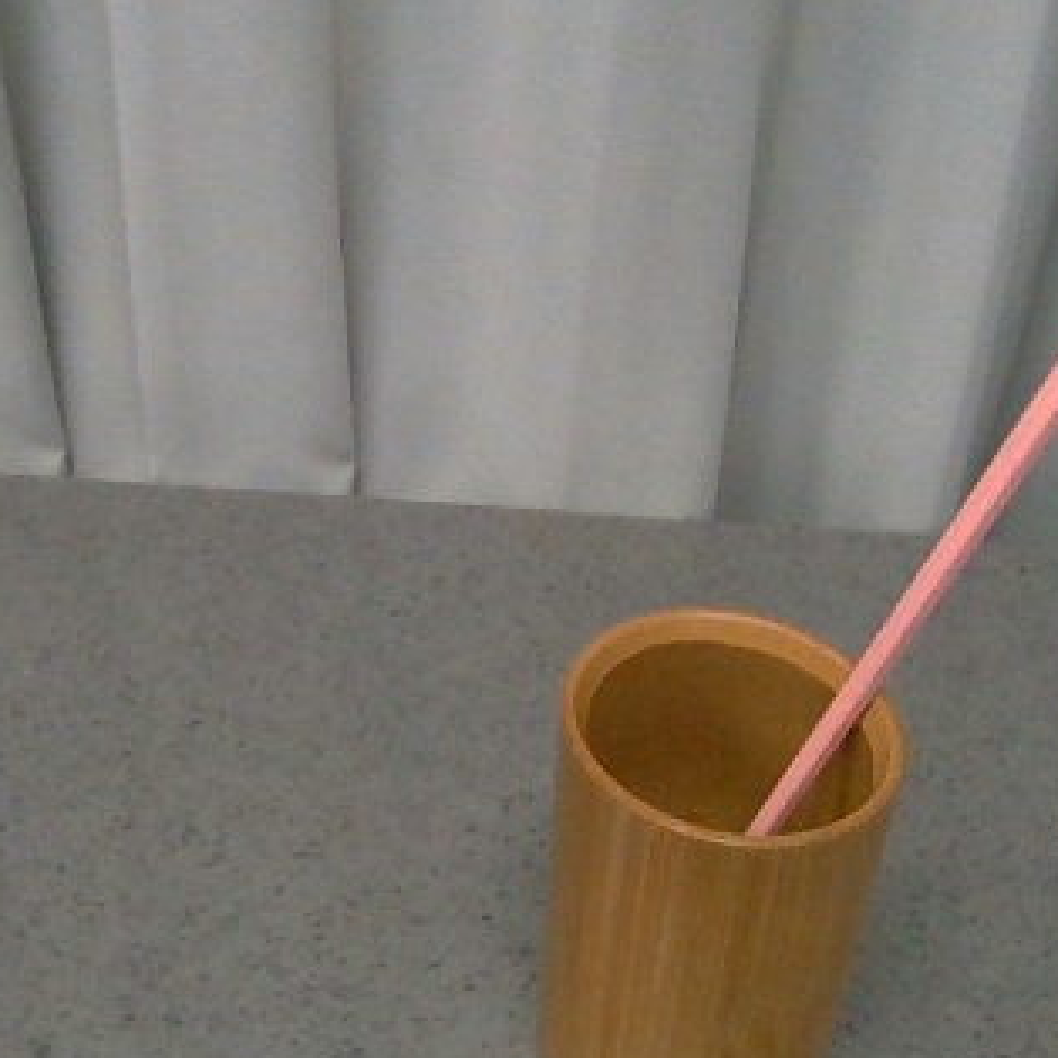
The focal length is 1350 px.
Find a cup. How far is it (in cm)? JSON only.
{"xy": [705, 941], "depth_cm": 31.0}
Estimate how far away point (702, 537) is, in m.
0.610
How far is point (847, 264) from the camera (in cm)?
59.0
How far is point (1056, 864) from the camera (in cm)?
44.9
